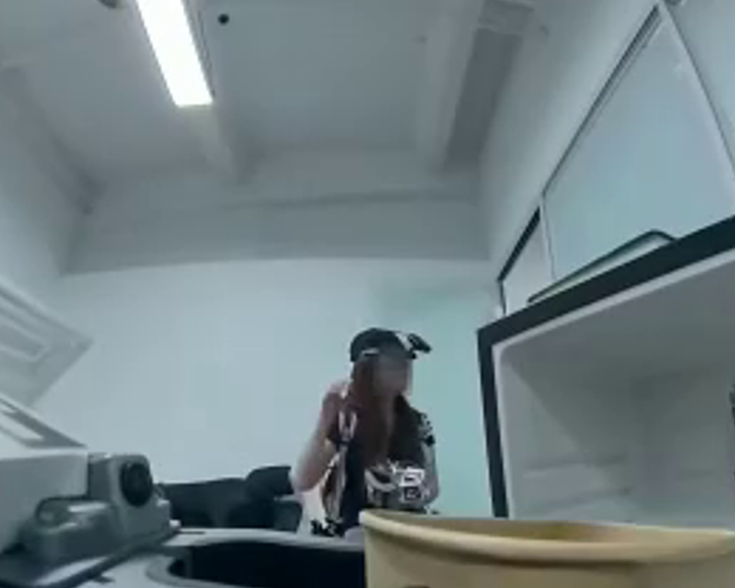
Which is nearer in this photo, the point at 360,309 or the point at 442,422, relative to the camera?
the point at 442,422

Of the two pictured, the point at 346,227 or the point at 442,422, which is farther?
the point at 346,227

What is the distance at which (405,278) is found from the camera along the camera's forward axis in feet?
9.690

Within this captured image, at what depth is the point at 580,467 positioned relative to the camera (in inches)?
14.19

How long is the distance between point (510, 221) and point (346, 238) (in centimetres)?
113.4

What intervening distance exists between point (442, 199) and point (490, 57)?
1.046 m

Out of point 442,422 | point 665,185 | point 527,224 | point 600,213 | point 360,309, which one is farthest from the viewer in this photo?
point 360,309

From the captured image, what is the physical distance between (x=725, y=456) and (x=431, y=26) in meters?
2.709

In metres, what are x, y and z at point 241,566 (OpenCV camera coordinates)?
(-0.059, 0.105, 0.161)

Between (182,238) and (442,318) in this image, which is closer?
(442,318)

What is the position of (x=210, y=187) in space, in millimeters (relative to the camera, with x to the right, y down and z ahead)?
(-1146, -767, 3328)

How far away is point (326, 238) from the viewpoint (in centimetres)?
310.6

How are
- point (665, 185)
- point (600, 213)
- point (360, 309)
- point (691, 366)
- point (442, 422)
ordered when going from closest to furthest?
point (691, 366) < point (665, 185) < point (600, 213) < point (442, 422) < point (360, 309)

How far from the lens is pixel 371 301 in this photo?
2.897 metres

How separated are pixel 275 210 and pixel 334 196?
0.419 meters

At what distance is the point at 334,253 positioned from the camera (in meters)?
3.057

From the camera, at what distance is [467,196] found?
10.532 feet

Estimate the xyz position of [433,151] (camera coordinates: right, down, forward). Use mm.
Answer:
(439, -1054, 3193)

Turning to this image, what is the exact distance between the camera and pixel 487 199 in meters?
2.998

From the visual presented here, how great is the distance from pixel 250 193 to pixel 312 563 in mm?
3331

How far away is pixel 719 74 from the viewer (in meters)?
0.818

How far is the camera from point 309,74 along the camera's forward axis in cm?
277.9

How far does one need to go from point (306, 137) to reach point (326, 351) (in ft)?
5.172
